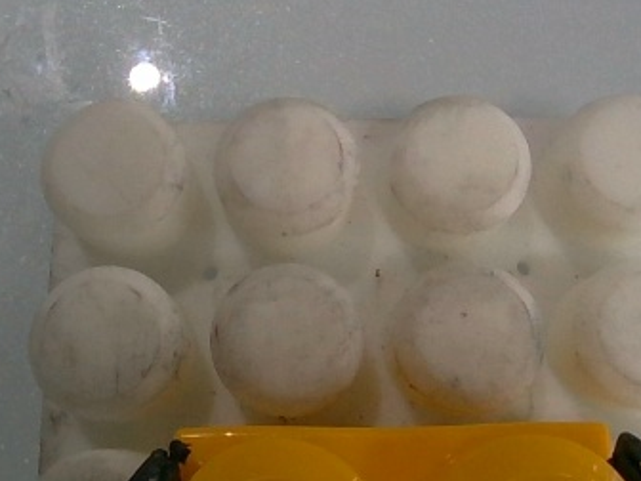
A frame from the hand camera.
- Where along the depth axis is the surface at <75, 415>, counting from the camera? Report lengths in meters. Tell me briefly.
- The depth of the surface at <75, 415> is 0.128 meters.
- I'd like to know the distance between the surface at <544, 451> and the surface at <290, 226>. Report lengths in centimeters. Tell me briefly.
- Going straight from the surface at <544, 451> to the surface at <290, 226> covers 6.6 centimeters.
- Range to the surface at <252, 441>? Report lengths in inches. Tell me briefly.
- In this image, the depth of the surface at <252, 441> is roughly 3.4 inches.
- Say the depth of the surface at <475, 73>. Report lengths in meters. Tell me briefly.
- Measured from the camera, the surface at <475, 73> is 0.178 meters away.
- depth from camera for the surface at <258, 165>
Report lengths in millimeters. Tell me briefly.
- Seen from the camera, the surface at <258, 165> lies at a depth of 139 millimeters.
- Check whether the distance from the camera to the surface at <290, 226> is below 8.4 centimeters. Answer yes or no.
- no
